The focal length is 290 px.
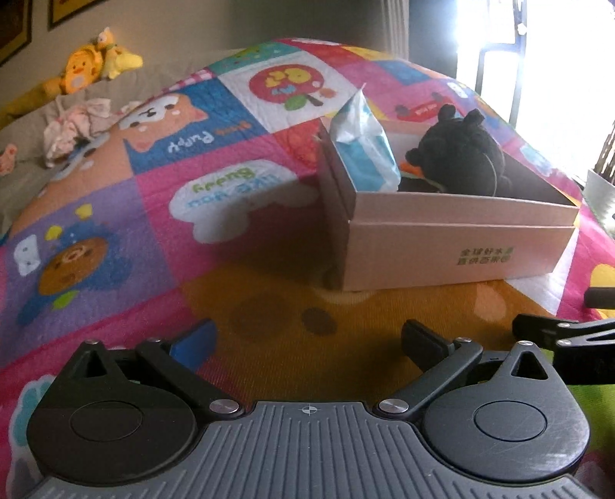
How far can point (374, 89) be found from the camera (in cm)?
44.8

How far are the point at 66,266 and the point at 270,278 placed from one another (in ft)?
0.650

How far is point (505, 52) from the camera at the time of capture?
1.801 metres

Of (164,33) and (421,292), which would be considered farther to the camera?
(164,33)

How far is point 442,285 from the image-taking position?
183 millimetres

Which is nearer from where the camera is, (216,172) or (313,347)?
(313,347)

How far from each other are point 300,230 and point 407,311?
0.111 metres

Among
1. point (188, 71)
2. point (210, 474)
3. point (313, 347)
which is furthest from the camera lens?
point (188, 71)

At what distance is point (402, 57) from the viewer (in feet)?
2.705

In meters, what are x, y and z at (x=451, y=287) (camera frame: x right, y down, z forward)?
(0.099, 0.023, 0.182)

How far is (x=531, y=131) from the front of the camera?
193.1 cm

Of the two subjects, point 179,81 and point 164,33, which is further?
point 164,33

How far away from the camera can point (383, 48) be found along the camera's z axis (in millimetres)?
793

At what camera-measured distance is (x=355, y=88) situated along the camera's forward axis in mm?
442

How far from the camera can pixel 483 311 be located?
0.164m

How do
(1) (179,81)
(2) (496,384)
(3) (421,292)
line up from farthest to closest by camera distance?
1. (1) (179,81)
2. (3) (421,292)
3. (2) (496,384)

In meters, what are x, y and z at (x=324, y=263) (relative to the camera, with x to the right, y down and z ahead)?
(0.012, 0.006, 0.204)

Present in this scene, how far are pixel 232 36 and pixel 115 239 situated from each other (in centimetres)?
127.4

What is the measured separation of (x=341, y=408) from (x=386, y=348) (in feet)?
0.309

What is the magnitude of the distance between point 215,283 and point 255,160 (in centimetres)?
20.7

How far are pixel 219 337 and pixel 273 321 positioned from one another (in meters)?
0.032

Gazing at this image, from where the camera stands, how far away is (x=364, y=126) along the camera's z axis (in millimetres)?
224

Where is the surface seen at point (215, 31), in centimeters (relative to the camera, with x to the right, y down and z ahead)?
(-42.6, -103.2, 98.3)
